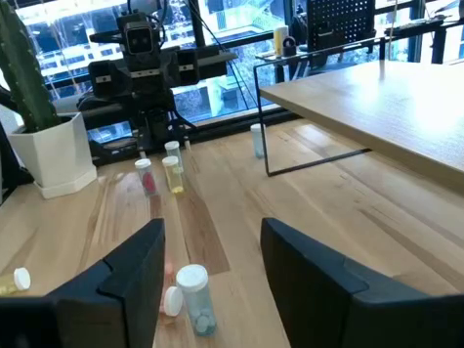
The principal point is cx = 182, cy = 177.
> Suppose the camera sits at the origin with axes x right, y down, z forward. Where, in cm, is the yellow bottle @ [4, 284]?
(-23.1, 13.7, 39.6)
